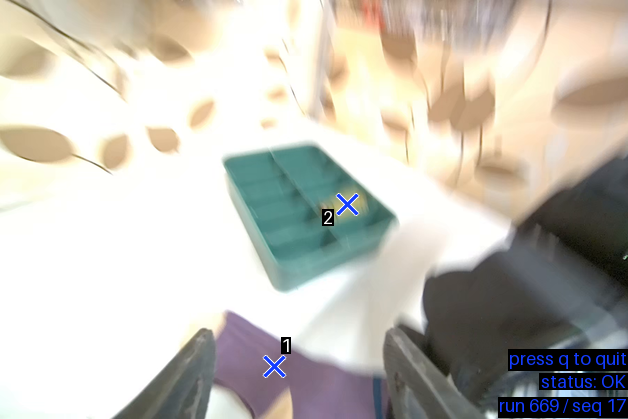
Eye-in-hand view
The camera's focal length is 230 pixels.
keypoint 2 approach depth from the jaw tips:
322 mm
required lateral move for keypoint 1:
Left
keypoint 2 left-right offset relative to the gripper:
Right 89 mm
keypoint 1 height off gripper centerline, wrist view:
Down 205 mm
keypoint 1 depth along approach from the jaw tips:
117 mm
